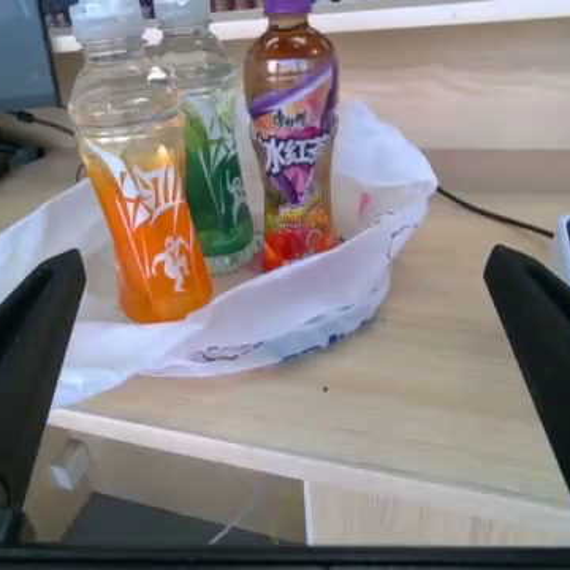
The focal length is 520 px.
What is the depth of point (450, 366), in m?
0.338
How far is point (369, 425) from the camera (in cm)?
30.6
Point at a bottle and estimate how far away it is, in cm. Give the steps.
Pixel: (124, 110)
Opposite edges: (87, 166), (184, 151)
Size in pixels = sqrt((184 - 87)^2 + (166 - 151)^2) = 98 px
Actual size ≈ 5.8 cm
Depth = focal length * actual size / size in pixels = 520 * 5.8 / 98 = 30.8 cm
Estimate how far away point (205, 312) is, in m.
0.313
